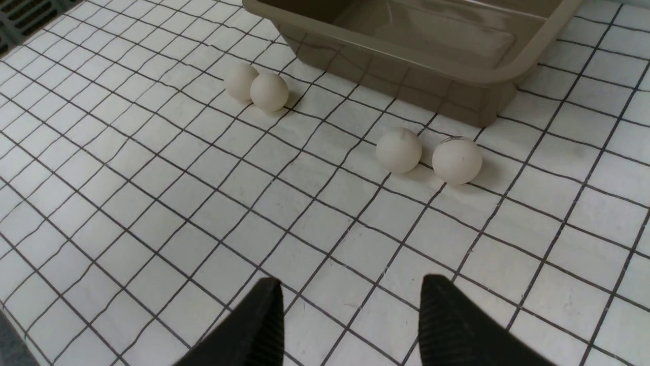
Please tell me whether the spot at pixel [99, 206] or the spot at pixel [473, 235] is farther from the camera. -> the spot at pixel [99, 206]
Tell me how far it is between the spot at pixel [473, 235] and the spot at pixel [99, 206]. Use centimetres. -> about 33.3 cm
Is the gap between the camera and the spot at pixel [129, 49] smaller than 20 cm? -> nope
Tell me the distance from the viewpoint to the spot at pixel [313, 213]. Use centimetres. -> about 35.8 cm
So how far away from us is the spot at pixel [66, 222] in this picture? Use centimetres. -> about 43.1 cm
